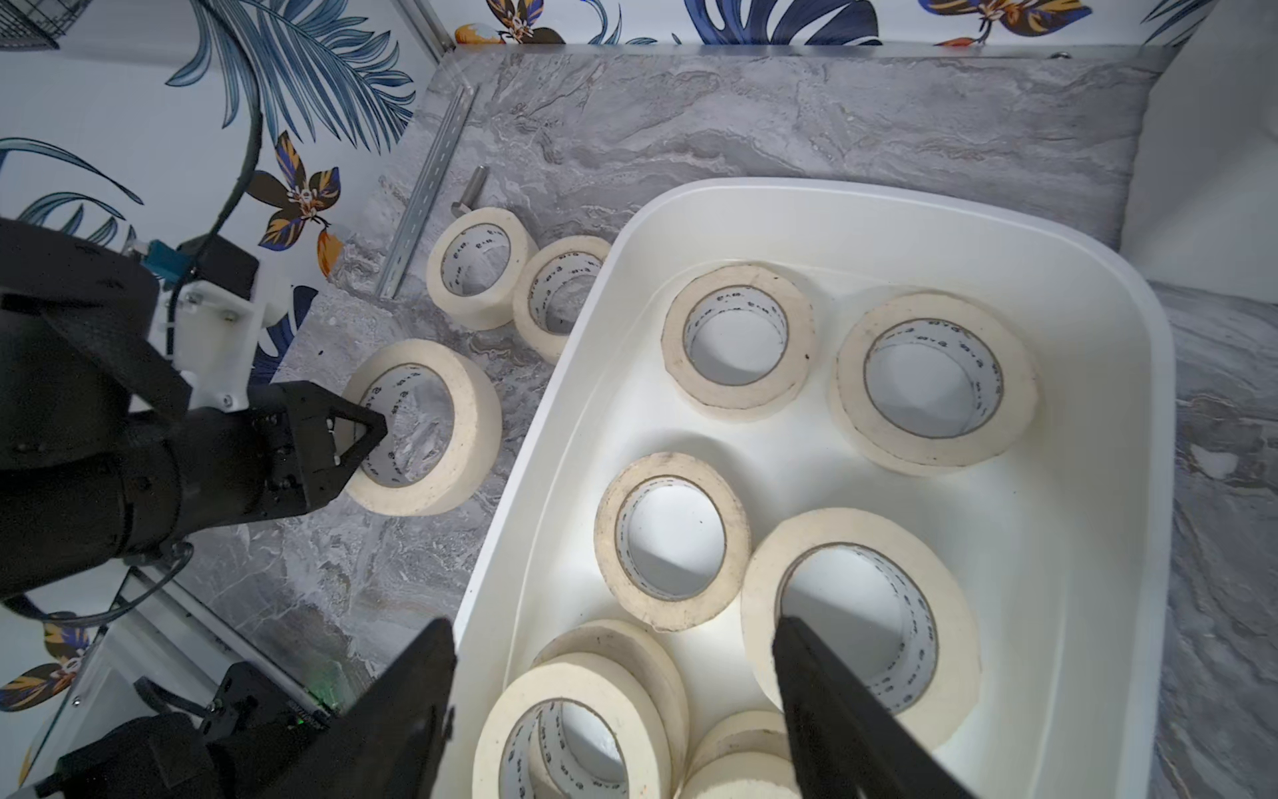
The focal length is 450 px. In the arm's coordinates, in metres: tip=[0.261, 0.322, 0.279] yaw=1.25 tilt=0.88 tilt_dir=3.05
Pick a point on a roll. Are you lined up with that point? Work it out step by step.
Roll: pixel (857, 622)
Spot straight below the gripper: (711, 607)
Offset right in the image ≈ 0.095 m
Offset up in the image ≈ -0.008 m
Image right, in the arm's axes = (cos(yaw), sin(yaw)) = (cos(1.25), sin(1.25)) = (0.315, 0.949)
Image up, in the arm's axes = (-sin(yaw), cos(yaw)) = (-0.949, 0.315)
Move = offset right · image right + offset up · image up = 0.095 · (0.315, 0.949) + (-0.008) · (-0.949, 0.315) = (0.038, 0.088) m
Goal = tip + move = (0.261, 0.322) + (0.038, 0.088) = (0.299, 0.410) m
Length of the move = √(0.038² + 0.088²) = 0.096 m
Lined up (within 0.02 m)? 0.096 ≥ 0.02, so no
